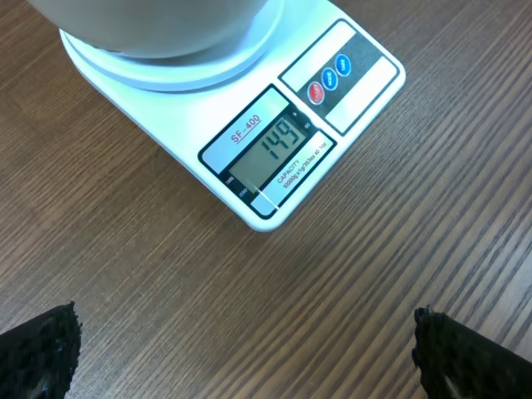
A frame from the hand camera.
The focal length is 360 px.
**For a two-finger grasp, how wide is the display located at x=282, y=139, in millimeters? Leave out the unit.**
20

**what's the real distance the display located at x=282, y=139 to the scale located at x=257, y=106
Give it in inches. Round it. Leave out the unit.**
1

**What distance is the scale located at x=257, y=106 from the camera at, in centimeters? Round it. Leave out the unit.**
22

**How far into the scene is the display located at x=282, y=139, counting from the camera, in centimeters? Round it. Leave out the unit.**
22

